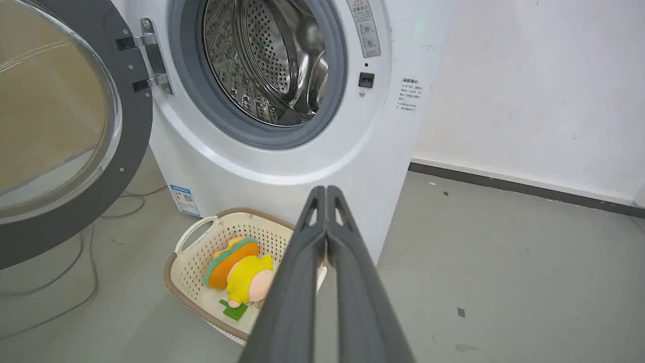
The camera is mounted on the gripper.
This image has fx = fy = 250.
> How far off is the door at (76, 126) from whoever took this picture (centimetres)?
40.8 centimetres
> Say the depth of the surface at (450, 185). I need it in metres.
0.954 metres
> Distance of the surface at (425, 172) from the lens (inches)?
38.6 inches
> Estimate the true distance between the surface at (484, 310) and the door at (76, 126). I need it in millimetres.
925 millimetres
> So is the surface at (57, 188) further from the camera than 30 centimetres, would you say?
yep
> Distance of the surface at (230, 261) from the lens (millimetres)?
570 millimetres
